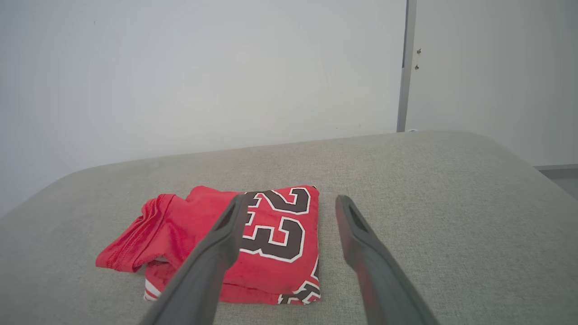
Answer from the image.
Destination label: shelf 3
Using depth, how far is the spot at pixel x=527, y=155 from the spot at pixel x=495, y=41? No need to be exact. Going straight from the spot at pixel x=527, y=155 to the spot at pixel x=495, y=41 covers 38 cm.
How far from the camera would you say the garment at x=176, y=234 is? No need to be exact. By my estimate, the garment at x=176, y=234 is 24 cm from the camera.
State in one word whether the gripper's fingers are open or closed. Open
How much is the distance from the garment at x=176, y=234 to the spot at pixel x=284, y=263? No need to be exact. The vector from the garment at x=176, y=234 to the spot at pixel x=284, y=263 has a length of 13 cm.
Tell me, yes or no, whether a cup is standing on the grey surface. No, there is no cup.
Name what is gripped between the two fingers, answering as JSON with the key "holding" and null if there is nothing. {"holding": null}
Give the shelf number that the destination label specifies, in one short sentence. The label specifies shelf 3.
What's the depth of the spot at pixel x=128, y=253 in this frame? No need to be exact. The spot at pixel x=128, y=253 sits 21 cm from the camera.
